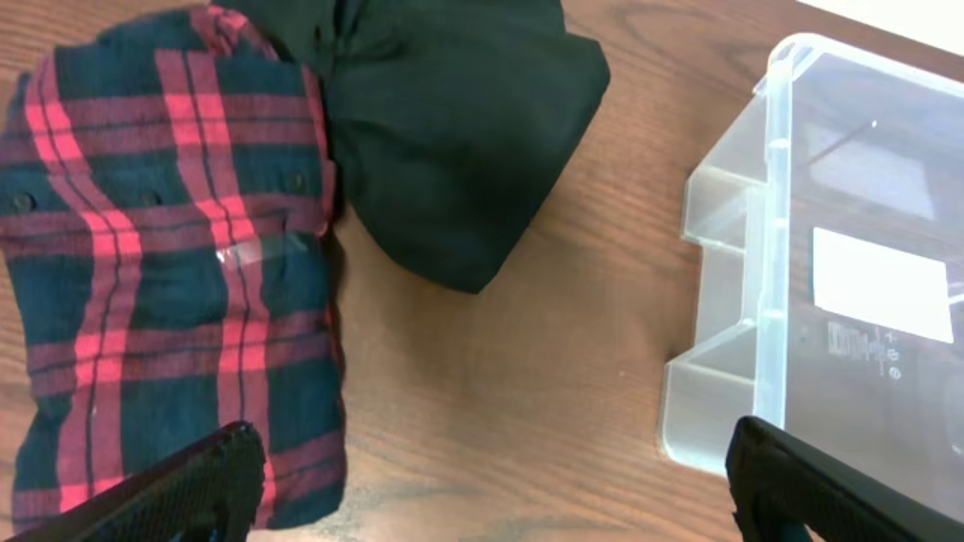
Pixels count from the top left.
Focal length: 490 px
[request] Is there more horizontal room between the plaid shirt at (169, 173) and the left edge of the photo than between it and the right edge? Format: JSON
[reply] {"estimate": "no"}
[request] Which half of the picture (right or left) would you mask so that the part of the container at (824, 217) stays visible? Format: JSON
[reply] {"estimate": "left"}
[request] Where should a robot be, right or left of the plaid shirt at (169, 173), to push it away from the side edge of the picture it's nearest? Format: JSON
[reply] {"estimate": "left"}
